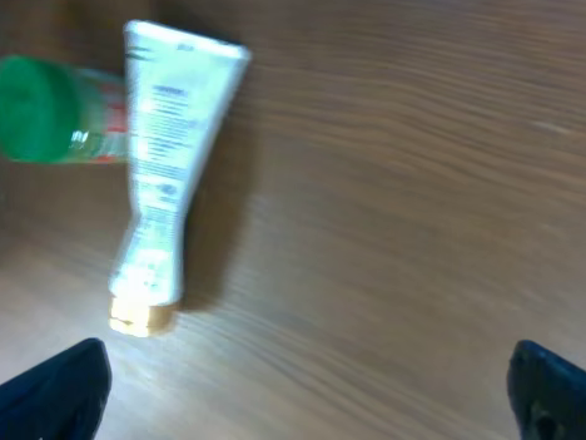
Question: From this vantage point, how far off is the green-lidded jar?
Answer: 25.2 centimetres

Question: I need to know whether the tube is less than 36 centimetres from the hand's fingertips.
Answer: Yes

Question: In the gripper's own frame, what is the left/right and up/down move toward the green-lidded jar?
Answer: Left by 15.7 centimetres / up by 2.9 centimetres

